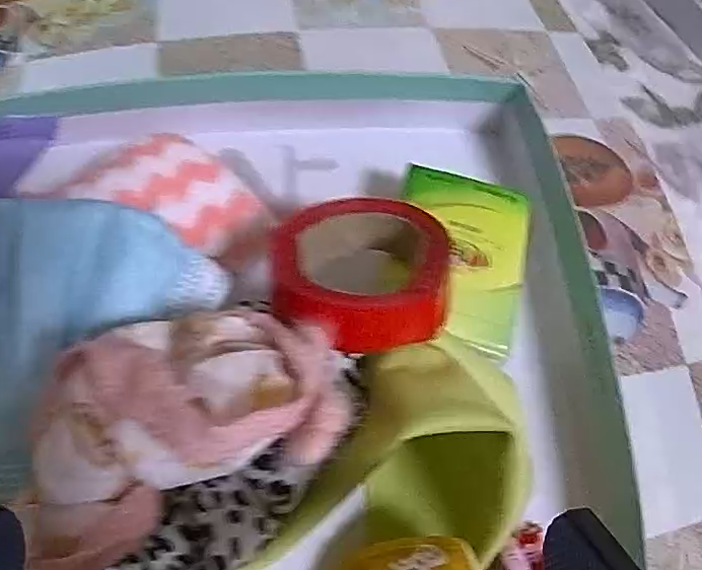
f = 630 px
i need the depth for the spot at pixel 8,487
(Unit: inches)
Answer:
5.4
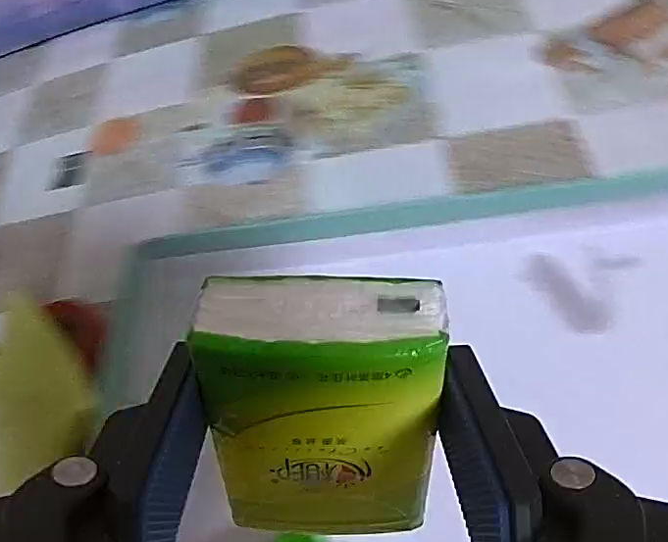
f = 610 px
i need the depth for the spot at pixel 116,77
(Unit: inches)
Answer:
14.2
